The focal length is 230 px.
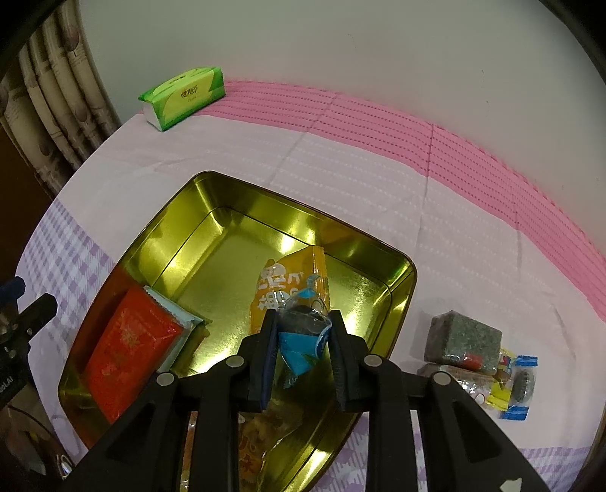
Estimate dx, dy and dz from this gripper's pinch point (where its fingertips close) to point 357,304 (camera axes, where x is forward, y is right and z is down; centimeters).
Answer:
(3.7, 4.0, -0.2)

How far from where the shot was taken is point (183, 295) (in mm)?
170

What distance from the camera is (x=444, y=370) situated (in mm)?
116

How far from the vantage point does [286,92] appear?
0.322 metres

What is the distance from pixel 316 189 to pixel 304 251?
0.092m

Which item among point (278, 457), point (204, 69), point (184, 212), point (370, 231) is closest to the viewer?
point (278, 457)

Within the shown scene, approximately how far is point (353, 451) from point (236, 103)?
45.8 centimetres

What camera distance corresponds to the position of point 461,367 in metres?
0.120

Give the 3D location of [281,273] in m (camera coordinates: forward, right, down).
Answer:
(0.138, -0.012, 0.009)

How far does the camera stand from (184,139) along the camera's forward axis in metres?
0.272

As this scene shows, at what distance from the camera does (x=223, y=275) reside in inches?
7.01

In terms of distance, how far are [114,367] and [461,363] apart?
0.797 feet

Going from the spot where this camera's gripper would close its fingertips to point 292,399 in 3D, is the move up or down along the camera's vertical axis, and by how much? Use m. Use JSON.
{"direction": "down", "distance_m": 0.059}

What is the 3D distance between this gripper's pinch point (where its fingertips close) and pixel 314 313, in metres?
0.026

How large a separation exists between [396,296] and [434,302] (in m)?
0.047

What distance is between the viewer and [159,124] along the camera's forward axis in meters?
0.279

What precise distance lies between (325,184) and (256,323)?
15.1cm

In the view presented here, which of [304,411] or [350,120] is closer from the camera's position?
[304,411]

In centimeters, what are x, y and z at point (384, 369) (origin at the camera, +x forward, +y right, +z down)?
(7.0, 2.9, 3.9)

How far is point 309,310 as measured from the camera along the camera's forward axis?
0.107 m

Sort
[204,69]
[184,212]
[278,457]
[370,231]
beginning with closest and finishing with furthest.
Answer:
[278,457], [184,212], [370,231], [204,69]

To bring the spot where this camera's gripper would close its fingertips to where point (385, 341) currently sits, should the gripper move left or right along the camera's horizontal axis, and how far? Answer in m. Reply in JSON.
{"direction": "right", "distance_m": 0.047}

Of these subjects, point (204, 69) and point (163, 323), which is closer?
point (163, 323)

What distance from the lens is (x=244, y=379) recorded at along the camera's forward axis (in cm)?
7.3

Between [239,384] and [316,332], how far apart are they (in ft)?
0.138

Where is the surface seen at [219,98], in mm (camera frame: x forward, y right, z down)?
(330, -147, -287)

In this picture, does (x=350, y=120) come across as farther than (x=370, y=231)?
Yes
